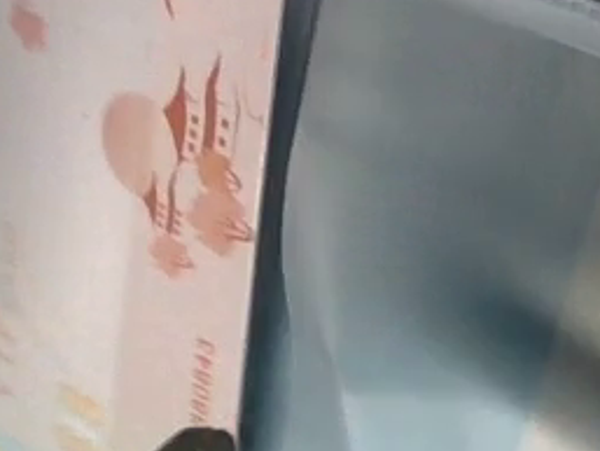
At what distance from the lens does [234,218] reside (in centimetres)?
11.8

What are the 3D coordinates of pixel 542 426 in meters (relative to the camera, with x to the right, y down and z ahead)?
(0.025, 0.021, 0.104)

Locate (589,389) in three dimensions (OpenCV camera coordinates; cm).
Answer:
(2.9, 1.6, 9.9)

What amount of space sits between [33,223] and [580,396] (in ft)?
0.26

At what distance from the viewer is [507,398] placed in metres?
0.10

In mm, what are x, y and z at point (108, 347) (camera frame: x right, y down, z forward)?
(-25, 16, 140)

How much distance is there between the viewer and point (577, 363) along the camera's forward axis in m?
0.10

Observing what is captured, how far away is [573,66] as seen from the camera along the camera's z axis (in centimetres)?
9.0

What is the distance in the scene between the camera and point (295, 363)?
12.3 centimetres

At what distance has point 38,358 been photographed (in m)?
0.15

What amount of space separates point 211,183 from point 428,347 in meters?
0.03

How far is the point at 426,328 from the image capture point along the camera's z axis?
0.359ft

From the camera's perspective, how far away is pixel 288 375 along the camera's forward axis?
12.4 cm

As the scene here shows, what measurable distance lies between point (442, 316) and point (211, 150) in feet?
0.11

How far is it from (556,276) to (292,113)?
0.03m

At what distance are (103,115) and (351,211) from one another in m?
0.04

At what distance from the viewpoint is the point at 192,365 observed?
0.13 metres
